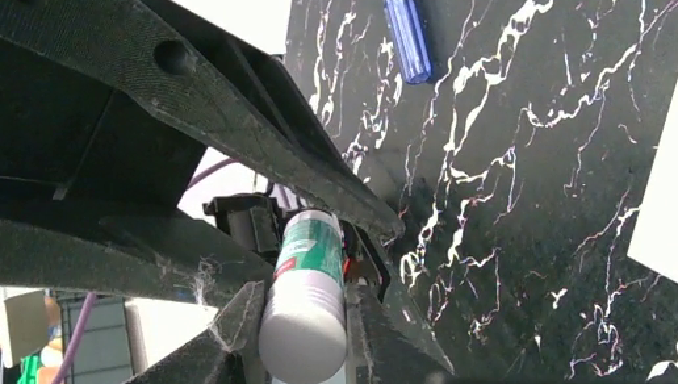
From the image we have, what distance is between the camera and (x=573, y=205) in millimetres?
312

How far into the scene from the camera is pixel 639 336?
0.278m

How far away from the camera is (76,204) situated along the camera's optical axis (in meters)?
0.158

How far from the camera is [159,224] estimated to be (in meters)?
0.172

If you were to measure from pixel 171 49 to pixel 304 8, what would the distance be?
1.813ft

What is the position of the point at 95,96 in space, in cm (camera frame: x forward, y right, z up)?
(15.2, -6.5, 2.5)

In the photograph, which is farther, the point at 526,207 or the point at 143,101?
the point at 526,207

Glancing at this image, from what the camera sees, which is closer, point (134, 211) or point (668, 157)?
point (134, 211)

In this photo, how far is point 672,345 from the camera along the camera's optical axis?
26.1cm

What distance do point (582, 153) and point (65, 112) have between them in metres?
0.254

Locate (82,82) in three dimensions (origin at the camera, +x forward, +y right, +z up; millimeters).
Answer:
(147, -66, 28)

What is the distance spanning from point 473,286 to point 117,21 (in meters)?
0.327

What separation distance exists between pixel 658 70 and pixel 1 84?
258mm

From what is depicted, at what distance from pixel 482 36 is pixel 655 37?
127mm

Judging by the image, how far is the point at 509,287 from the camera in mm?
366

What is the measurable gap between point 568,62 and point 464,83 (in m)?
0.094

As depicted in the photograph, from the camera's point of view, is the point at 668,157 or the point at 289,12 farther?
the point at 289,12

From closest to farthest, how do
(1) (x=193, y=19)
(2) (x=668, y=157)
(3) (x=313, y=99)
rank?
(1) (x=193, y=19)
(2) (x=668, y=157)
(3) (x=313, y=99)

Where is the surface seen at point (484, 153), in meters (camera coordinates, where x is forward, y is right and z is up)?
(0.382, 0.097, 0.025)

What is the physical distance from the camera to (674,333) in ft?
0.853

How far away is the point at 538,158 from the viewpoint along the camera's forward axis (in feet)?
1.100

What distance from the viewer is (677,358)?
25.9cm

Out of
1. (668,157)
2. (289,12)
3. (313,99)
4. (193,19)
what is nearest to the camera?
(193,19)
